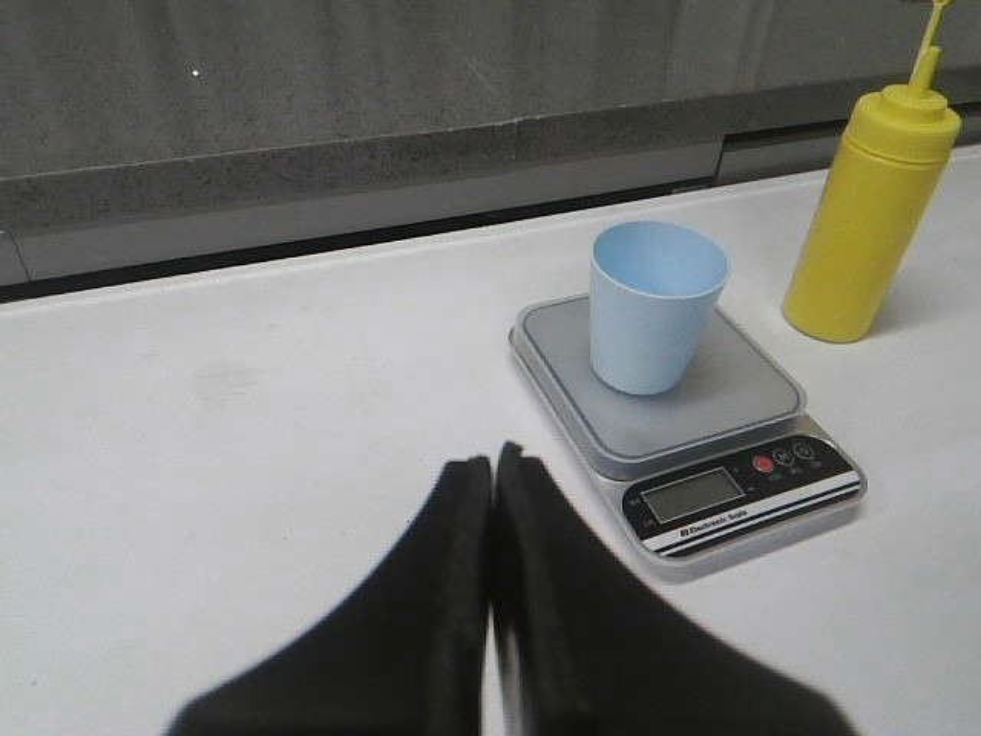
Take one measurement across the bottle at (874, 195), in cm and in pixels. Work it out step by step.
True size ~ 20.1 cm
Edge pixels: (814, 337), (938, 48)
Size in the image = sqrt((938 - 814)**2 + (337 - 48)**2) = 314 px
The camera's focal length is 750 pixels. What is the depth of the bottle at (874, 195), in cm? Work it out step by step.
Distance from the camera = focal length * true size / size in the image = 750 * 20.1 / 314 = 48.0 cm
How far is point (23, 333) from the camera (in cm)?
52.1
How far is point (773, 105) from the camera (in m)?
0.68
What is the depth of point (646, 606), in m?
0.08
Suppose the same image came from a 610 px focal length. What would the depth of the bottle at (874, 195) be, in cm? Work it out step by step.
Distance from the camera = focal length * true size / size in the image = 610 * 20.1 / 314 = 39.0 cm
